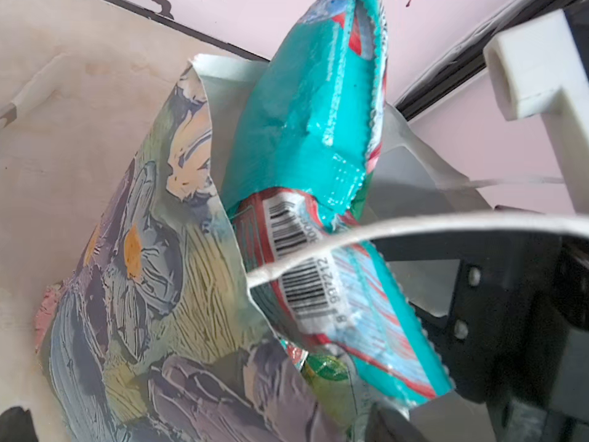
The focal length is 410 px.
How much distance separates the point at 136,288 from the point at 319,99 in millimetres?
91

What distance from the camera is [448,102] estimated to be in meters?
0.901

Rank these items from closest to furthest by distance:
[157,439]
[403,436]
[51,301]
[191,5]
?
1. [403,436]
2. [157,439]
3. [51,301]
4. [191,5]

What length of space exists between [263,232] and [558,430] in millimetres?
113

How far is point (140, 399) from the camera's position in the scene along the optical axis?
0.538 feet

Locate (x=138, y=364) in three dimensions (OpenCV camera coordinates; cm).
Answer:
(-6.2, 5.4, 15.8)

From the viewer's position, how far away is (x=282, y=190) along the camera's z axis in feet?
0.410

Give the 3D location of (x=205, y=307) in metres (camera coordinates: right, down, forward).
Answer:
(-0.028, 0.025, 0.126)

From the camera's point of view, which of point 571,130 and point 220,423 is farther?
point 571,130

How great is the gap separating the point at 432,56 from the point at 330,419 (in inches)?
34.02

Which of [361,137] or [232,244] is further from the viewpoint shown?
[361,137]

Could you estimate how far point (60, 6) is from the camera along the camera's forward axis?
0.422m

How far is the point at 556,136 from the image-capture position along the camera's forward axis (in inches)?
7.15

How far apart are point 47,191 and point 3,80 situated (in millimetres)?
117

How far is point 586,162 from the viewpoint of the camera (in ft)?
0.558

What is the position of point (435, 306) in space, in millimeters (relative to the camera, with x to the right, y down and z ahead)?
(56, 33, 196)

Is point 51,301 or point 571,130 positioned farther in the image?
point 51,301

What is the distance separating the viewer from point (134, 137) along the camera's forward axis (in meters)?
0.426

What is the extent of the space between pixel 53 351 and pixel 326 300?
205 millimetres

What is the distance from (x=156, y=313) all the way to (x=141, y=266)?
0.054ft

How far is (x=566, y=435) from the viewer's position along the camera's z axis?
0.157m

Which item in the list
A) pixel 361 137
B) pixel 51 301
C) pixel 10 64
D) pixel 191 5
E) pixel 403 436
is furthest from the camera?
pixel 191 5

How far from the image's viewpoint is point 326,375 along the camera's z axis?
121 mm
